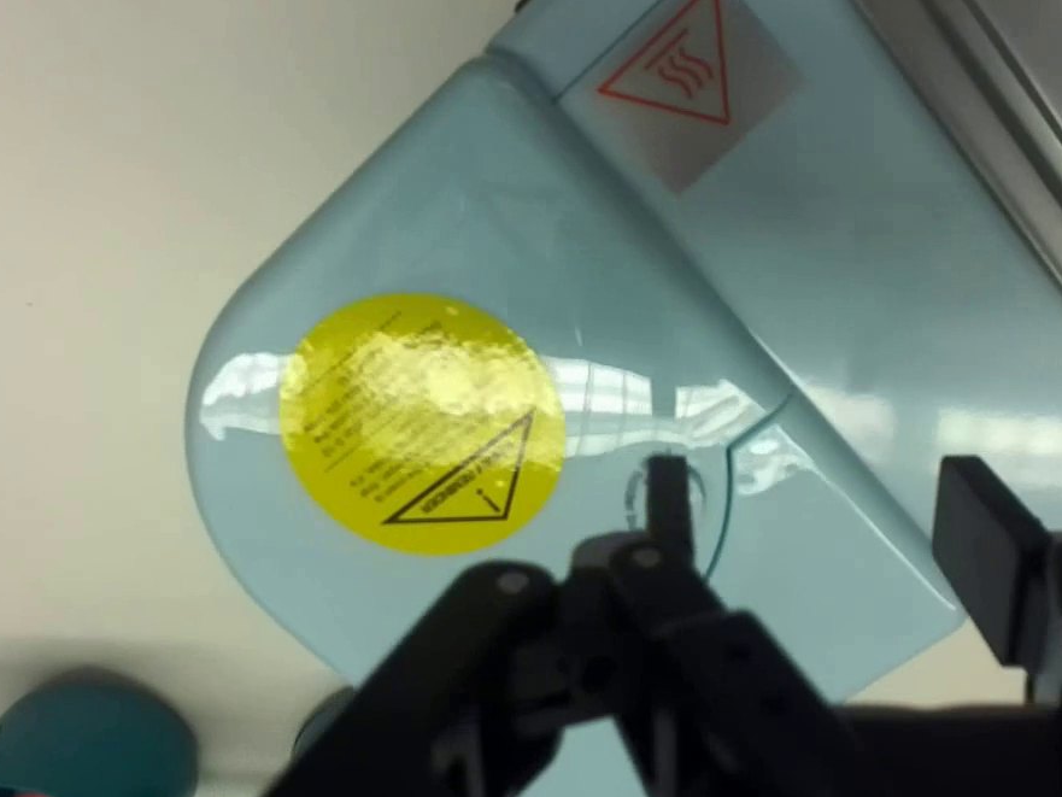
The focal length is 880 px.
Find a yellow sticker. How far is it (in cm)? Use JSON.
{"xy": [423, 425], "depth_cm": 20.0}
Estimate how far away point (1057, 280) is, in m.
0.192
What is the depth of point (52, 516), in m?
0.443
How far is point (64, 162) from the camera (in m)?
0.378
